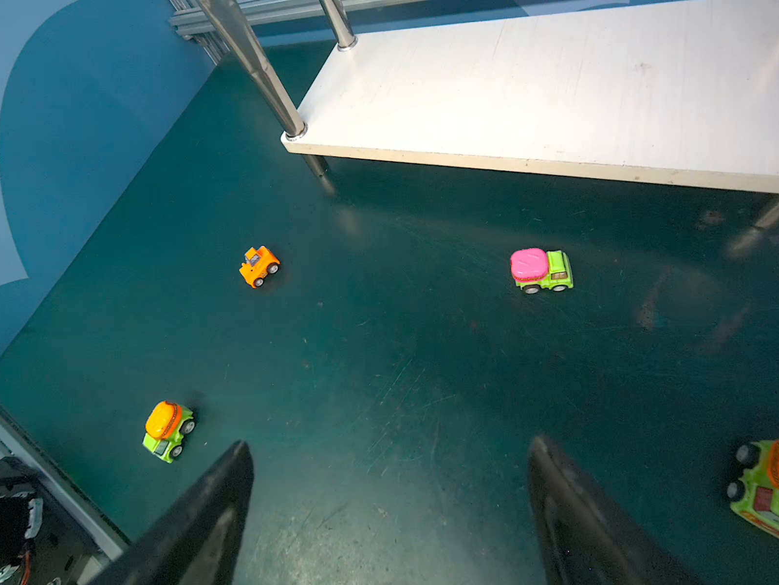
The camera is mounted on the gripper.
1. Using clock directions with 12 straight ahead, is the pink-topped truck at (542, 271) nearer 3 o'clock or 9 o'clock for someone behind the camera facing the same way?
3 o'clock.
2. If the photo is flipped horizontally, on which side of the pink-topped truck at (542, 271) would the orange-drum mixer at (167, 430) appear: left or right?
Right.
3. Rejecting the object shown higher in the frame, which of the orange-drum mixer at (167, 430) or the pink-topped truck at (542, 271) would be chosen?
The orange-drum mixer.
